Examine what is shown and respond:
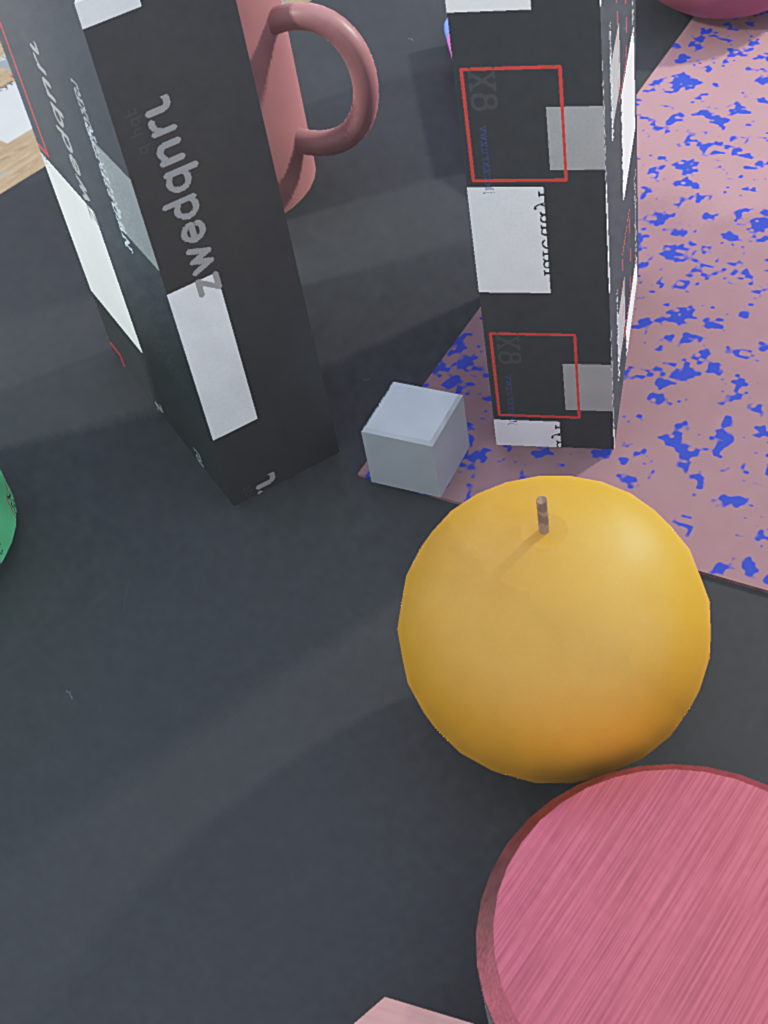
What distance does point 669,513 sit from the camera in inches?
15.97

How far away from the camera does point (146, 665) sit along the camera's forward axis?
1.297 ft

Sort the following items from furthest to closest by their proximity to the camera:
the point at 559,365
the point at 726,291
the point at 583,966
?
the point at 726,291 > the point at 559,365 > the point at 583,966

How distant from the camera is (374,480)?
0.430 metres

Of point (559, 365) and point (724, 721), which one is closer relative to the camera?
point (724, 721)

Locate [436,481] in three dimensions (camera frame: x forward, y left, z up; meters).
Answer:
(0.418, -0.016, 0.009)

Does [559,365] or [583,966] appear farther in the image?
[559,365]

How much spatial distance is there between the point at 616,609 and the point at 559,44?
139mm

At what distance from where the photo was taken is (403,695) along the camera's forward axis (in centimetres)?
37.5

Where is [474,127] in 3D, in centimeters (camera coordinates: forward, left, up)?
(35.4, -2.3, 9.9)

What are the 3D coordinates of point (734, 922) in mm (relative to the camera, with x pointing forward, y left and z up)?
(279, -72, -84)

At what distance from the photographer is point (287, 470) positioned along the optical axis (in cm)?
43.8

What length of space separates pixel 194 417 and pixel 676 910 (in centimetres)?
21.5

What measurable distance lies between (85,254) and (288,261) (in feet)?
0.323

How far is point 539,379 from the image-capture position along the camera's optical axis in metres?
0.412

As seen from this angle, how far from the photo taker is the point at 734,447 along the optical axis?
42.1 centimetres

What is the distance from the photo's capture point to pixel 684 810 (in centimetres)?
29.9

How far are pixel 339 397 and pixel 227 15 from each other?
6.09 inches

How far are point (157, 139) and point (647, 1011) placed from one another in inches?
9.23

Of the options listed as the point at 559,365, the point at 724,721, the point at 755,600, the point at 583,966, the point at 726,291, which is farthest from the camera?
the point at 726,291

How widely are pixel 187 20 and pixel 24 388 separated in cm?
19.6

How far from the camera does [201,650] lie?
15.60 inches
